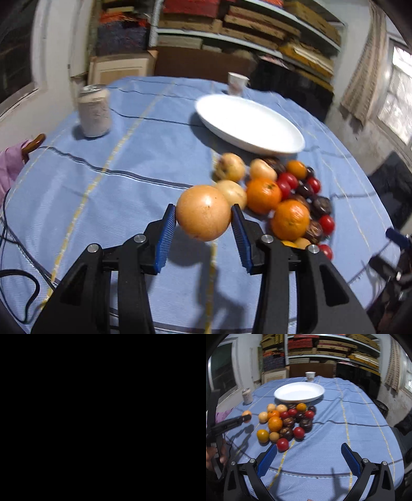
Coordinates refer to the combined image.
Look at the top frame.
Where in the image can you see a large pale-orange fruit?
[203, 212]

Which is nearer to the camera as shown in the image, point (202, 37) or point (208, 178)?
point (208, 178)

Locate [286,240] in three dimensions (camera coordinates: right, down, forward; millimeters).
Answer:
(90, 81, 149)

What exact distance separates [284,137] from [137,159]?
32.8 cm

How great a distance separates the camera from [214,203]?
0.356 feet

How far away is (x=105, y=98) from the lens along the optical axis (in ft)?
0.701

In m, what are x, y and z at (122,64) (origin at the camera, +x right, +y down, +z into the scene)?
(-0.711, -0.882, 1.034)

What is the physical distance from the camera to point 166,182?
0.201m

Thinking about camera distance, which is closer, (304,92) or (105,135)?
(105,135)

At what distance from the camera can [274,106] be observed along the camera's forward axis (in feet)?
1.882

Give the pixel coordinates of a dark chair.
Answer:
[393,185]

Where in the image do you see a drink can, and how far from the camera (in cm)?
[94, 111], 20.7 cm

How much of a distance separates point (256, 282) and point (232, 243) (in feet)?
0.168

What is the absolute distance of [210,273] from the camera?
126 mm

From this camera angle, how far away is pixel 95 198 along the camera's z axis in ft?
0.514

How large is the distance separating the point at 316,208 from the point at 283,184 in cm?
7.1

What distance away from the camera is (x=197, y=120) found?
342 millimetres

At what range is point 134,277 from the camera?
1.81 inches

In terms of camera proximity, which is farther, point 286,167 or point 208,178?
point 286,167

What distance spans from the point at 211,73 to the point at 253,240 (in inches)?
56.20
